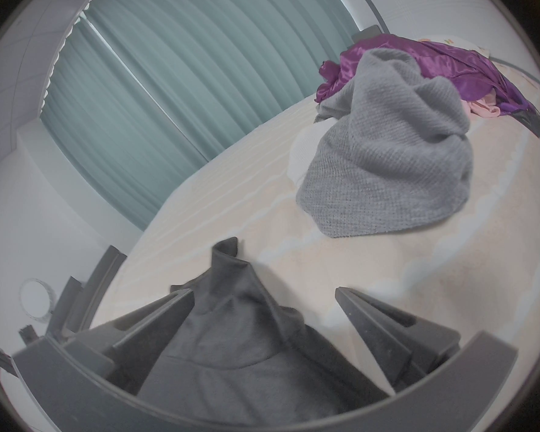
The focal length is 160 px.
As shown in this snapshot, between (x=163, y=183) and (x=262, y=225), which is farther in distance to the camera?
(x=163, y=183)

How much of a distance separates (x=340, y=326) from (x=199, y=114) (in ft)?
4.75

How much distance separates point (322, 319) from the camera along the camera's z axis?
9.6 cm

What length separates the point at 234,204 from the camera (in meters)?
0.30

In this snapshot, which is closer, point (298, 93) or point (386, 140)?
point (386, 140)

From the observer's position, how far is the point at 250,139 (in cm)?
72.5

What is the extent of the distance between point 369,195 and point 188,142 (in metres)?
1.49

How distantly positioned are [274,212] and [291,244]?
6.5cm

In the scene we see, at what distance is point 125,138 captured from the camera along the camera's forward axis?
1.10 meters

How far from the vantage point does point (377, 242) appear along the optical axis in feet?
0.36

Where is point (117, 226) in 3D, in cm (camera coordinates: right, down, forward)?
(-211.8, 16.2, 161.4)

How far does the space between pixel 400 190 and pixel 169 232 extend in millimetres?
541

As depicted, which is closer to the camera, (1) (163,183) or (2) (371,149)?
(2) (371,149)

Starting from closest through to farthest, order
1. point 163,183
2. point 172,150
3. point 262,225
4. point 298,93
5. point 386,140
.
point 386,140
point 262,225
point 298,93
point 172,150
point 163,183

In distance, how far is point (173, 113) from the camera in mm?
1023

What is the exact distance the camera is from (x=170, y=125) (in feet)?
3.58

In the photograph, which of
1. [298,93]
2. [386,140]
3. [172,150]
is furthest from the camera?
[172,150]

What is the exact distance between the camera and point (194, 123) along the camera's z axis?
1.10 meters

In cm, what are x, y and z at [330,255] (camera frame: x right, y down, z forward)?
(5.1, 3.3, 12.6)

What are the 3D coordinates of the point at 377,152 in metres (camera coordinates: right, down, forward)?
(0.078, -0.045, 0.096)

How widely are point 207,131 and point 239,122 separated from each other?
0.915 feet

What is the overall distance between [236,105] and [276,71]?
1.282 feet

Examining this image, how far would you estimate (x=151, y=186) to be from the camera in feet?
4.88
